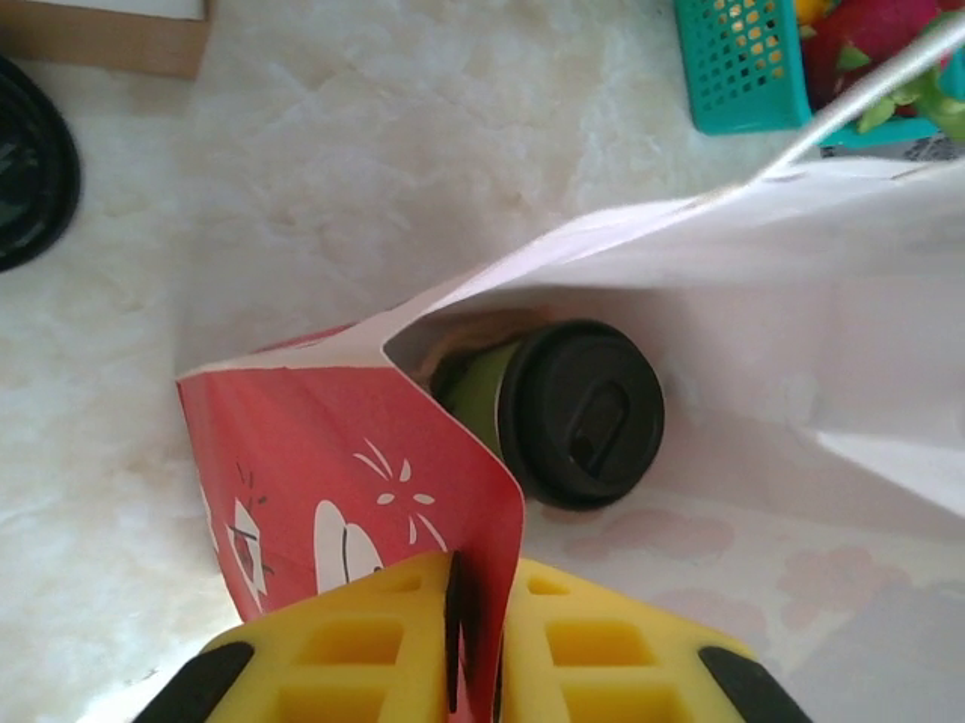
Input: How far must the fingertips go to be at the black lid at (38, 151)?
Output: 258 millimeters from the fingertips.
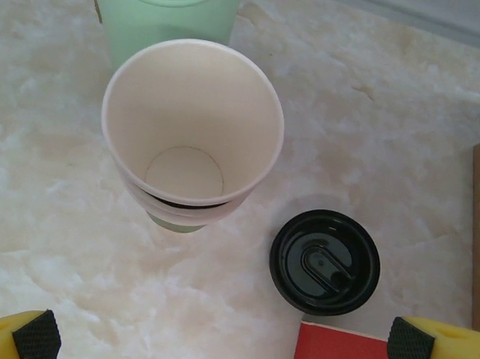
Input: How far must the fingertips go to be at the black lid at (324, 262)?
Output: 223 millimeters from the fingertips.
